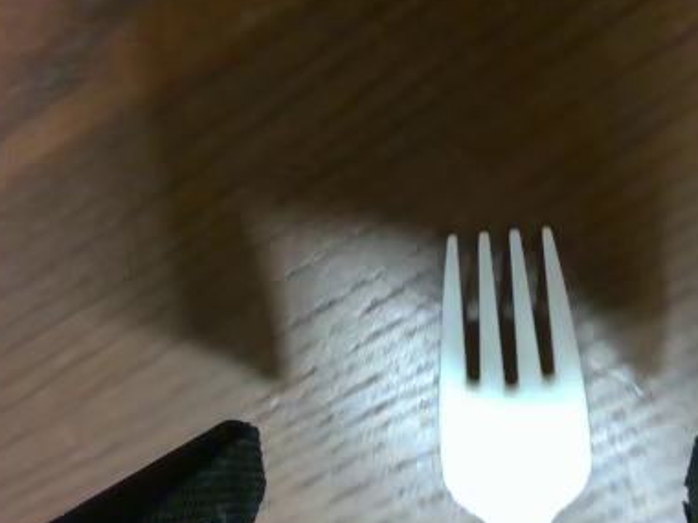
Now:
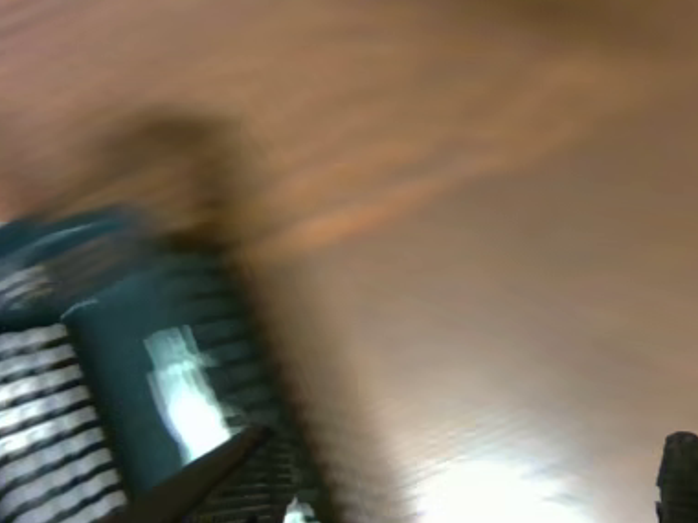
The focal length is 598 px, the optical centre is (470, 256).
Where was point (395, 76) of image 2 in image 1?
out of view
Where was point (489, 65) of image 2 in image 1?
out of view
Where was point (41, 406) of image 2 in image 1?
out of view
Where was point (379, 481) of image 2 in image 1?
out of view
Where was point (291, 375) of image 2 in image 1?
out of view
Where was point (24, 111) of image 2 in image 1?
out of view
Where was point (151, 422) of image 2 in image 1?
out of view
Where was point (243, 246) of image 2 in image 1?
out of view
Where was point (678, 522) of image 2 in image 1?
on the gripper
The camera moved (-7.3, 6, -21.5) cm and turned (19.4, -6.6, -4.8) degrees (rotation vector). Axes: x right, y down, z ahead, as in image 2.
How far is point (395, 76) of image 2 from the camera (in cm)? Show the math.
Same point in image 1: out of view, so can't triangulate
Depth by eye ≈ 32.2 cm
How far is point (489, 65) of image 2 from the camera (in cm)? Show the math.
Same point in image 1: out of view, so can't triangulate
Depth by eye ≈ 31.6 cm
